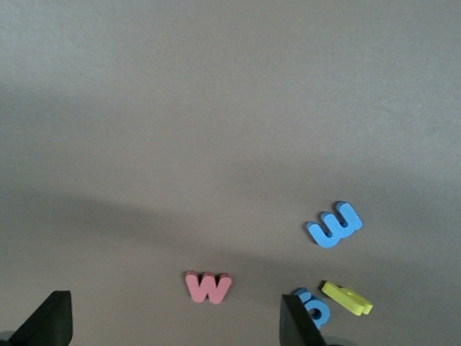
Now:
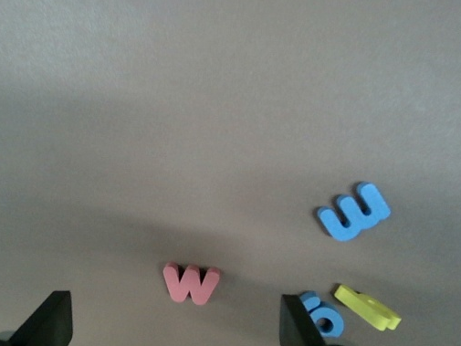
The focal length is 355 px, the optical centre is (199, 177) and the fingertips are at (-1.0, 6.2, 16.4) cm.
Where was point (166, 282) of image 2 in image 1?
[188, 287]
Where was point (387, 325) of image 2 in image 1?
[362, 311]
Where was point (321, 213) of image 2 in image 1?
[309, 226]
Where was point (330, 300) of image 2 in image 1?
[319, 294]
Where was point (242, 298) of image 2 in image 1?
[249, 296]
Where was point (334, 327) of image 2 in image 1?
[322, 315]
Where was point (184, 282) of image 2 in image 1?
[203, 286]
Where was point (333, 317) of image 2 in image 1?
[321, 307]
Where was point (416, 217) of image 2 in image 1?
[382, 226]
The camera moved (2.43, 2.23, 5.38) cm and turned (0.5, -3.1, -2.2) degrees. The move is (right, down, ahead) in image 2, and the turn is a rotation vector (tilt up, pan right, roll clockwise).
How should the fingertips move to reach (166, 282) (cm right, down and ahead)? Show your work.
Same point in image 1: (188, 287)
Lens distortion: small
With the camera's turn undone = (188, 287) rotated by (-0.5, 3.1, 2.2) degrees = (203, 290)
Disparity in x = 203 − 166 = 37 px
Pixels from centre = 203 − 199 = 4 px
Depth = (focal length × move right − pixels from centre × move ahead) / disparity = (355 × 2.43 − 4 × 5.38) / 37 = (862.65 − 21.52) / 37 = 841.13 / 37 = 22.7 cm
Right of the camera = (x − centre x) × depth / focal length = (166 − 199) × 22.7 / 355 = -2.1 cm
Down from the camera = (y − centre y) × depth / focal length = (282 − 177) × 22.7 / 355 = 6.7 cm
Offset = (right, down, depth) − fingertips = (-2.1, 6.7, 22.7) − (-1.0, 6.2, 16.4) = (-1.1, 0.5, 6.3) cm
Is that point where the fingertips would close? no
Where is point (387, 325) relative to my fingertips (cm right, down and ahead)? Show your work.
Same point in image 1: (362, 311)
Lens distortion: small
With the camera's turn undone = (362, 311) rotated by (-0.5, 3.1, 2.2) degrees = (381, 325)
Disparity in x = 381 − 387 = -6 px, too small to triangulate
Depth by eye ≈ 20.8 cm
Right of the camera ≈ 11.2 cm
Down from the camera ≈ 8.8 cm
Offset = (right, down, depth) − fingertips = (11.2, 8.8, 20.8) − (-1.0, 6.2, 16.4) = (12.2, 2.6, 4.4) cm
Is that point where the fingertips would close? no
